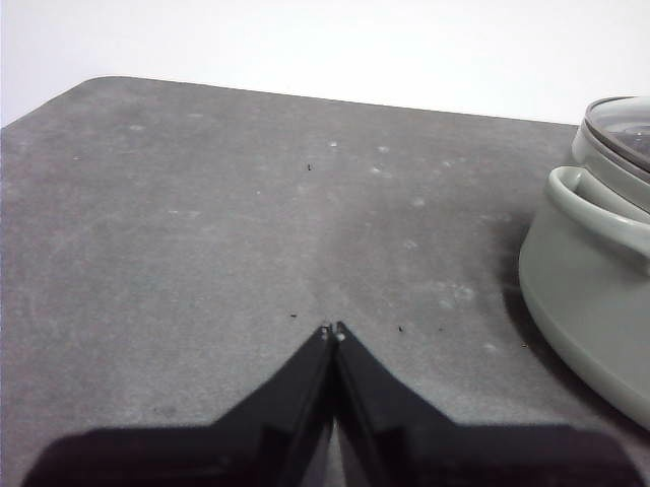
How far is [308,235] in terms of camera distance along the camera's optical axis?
0.398 meters

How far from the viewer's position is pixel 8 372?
0.251 meters

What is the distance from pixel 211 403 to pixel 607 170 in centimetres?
24.4

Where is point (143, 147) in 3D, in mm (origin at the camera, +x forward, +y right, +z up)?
(513, -209, 107)

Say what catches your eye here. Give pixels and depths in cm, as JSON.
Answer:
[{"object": "steamer", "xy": [594, 275], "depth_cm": 24.5}]

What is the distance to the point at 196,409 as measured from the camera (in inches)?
9.67

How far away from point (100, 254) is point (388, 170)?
1.046ft

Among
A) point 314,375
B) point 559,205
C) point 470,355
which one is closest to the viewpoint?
point 314,375

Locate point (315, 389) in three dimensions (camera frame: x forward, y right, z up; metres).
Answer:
(0.095, -0.004, -0.030)

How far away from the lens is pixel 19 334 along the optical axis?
27.4cm

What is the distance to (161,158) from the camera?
49.6 centimetres

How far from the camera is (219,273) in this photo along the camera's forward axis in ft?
1.123

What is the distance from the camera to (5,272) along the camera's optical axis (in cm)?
31.7

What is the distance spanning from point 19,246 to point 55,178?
113mm

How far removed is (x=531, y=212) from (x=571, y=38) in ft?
1.275

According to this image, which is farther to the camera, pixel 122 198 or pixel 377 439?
pixel 122 198

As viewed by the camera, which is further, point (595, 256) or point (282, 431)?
point (595, 256)

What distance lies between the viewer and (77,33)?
2.236ft
